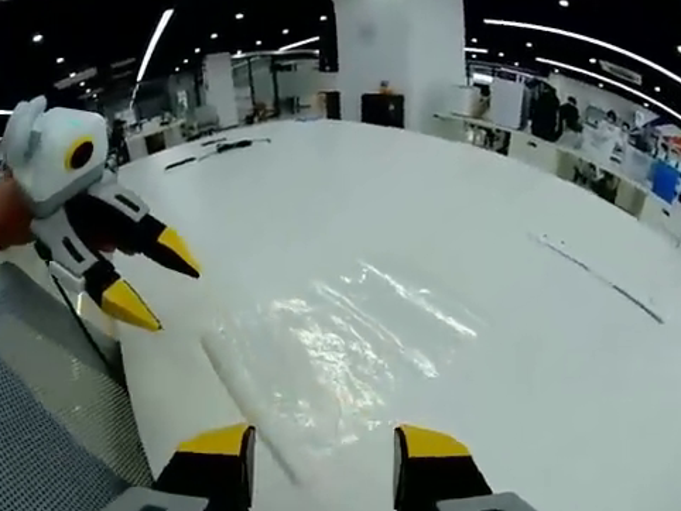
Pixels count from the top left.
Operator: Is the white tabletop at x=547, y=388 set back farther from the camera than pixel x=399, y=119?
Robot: No
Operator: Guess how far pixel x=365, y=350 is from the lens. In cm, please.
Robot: 25.3 cm
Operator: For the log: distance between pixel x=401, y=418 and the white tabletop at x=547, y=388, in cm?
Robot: 14.4 cm
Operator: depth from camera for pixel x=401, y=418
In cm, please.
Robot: 19.6 cm
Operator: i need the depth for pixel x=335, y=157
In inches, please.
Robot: 32.9 in
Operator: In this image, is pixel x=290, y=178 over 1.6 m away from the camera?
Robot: No
